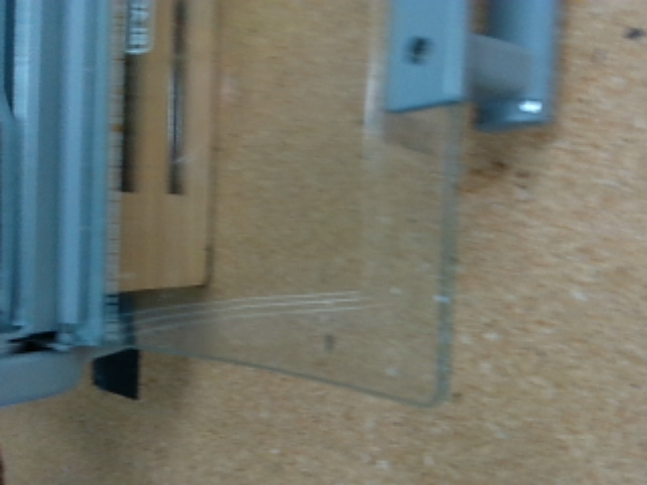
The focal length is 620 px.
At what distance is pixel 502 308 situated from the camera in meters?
0.20

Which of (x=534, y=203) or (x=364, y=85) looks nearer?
(x=534, y=203)

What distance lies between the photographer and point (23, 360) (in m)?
0.24

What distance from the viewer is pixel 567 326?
0.616ft

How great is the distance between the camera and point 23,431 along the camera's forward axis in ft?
1.52

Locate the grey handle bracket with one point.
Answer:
(476, 61)

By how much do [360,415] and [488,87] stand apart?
0.14 meters

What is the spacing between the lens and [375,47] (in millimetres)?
238

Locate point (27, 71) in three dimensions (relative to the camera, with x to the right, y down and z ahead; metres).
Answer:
(-0.122, -0.068, 0.248)

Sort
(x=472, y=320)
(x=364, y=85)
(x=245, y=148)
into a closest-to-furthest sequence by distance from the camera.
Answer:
(x=472, y=320) → (x=364, y=85) → (x=245, y=148)

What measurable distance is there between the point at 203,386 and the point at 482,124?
0.20 meters

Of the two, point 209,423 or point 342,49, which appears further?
point 209,423

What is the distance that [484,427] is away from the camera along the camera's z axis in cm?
20.6

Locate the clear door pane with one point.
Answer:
(334, 223)

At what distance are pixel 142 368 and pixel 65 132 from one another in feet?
0.50

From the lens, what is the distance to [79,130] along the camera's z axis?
247mm

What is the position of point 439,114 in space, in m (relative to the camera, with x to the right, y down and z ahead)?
(0.037, -0.045, 0.218)

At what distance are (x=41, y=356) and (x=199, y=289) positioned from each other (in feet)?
0.27

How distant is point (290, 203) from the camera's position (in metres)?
0.27
